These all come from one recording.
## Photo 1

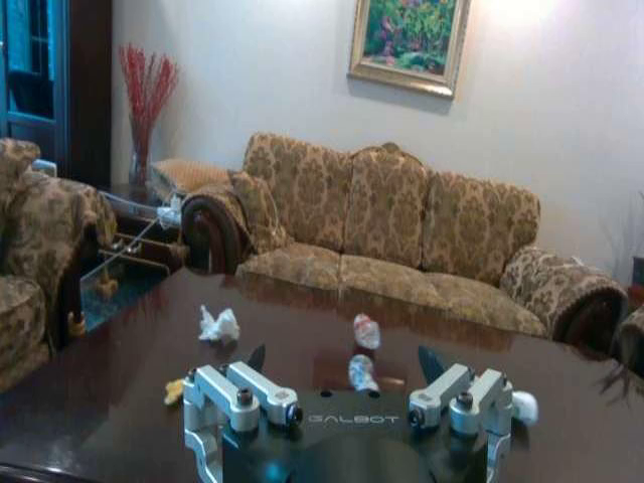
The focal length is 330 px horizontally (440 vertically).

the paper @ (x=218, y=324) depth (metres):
0.80
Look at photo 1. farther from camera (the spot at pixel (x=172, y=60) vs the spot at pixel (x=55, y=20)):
spot at pixel (x=172, y=60)
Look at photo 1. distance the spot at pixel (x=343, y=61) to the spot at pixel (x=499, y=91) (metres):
1.12
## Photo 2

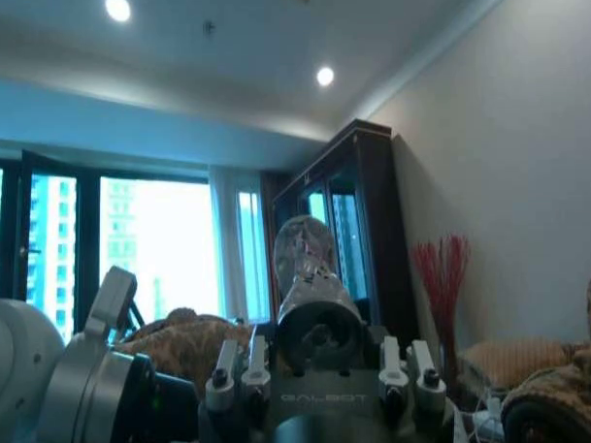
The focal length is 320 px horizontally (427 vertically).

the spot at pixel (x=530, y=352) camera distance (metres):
1.45
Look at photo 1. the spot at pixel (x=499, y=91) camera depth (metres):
2.31
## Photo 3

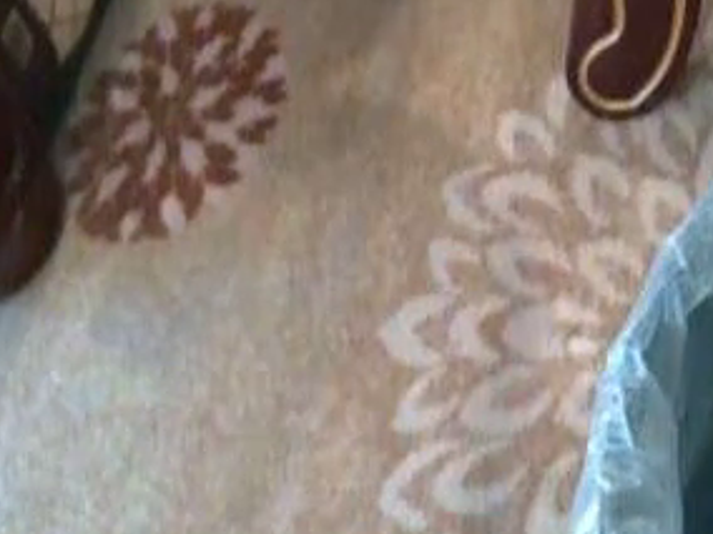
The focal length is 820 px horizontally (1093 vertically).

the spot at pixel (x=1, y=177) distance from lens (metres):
0.66
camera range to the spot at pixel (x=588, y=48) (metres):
0.56
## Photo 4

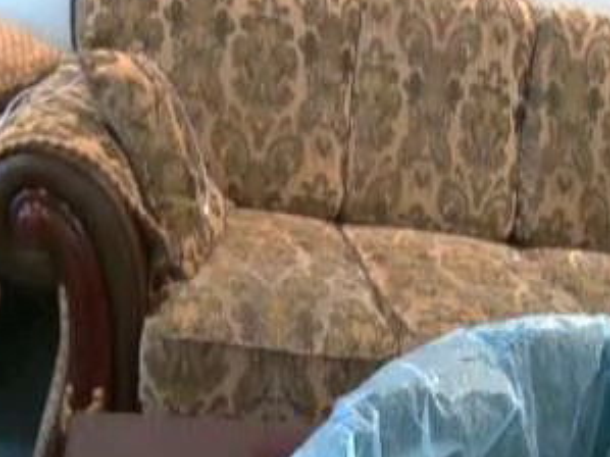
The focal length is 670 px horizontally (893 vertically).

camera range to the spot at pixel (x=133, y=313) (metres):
1.23
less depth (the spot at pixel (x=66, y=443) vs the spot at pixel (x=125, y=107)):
spot at pixel (x=66, y=443)
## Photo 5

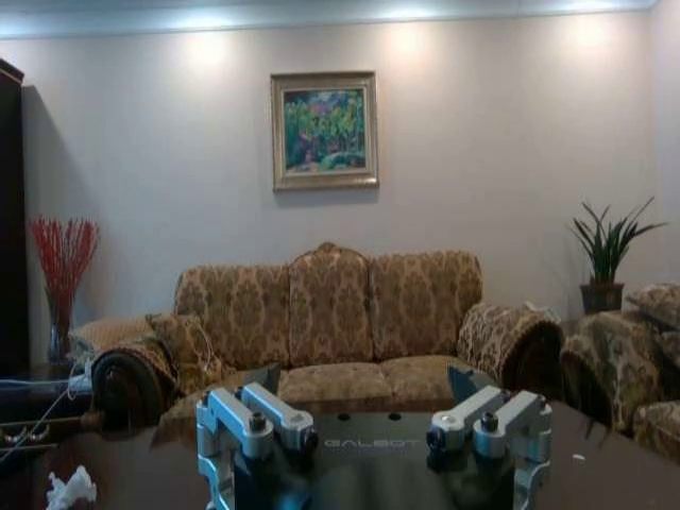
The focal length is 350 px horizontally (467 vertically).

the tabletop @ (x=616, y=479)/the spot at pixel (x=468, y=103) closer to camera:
tabletop @ (x=616, y=479)
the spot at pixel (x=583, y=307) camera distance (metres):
2.55
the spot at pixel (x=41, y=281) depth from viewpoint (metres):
2.42
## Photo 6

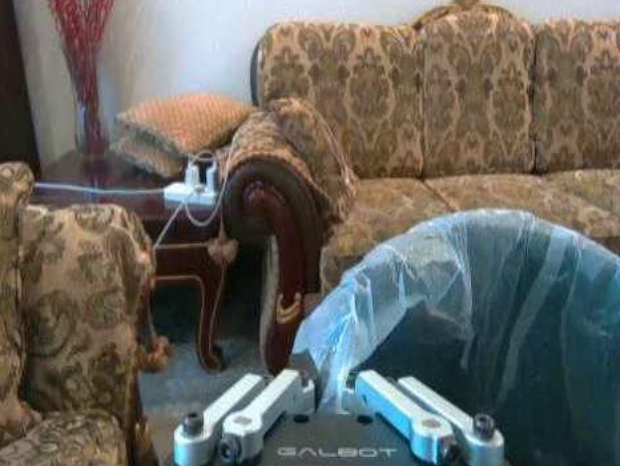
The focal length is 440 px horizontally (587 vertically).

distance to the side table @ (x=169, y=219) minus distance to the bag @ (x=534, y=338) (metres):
1.12
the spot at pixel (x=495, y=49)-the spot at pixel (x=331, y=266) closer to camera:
spot at pixel (x=331, y=266)
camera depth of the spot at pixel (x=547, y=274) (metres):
0.26
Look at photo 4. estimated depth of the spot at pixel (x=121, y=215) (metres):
1.20
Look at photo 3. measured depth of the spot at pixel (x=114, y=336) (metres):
0.63
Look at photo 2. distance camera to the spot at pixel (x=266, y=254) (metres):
3.68
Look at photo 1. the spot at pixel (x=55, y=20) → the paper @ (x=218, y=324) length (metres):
2.17
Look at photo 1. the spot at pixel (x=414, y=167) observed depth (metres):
2.18
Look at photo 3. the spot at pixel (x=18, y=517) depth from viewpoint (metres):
0.58
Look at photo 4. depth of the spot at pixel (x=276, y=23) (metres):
1.75
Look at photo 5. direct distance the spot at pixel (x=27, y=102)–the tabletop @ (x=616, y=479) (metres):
3.56
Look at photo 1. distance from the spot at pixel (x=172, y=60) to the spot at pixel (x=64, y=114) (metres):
0.74
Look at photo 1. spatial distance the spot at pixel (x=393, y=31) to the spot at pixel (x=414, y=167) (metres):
0.75
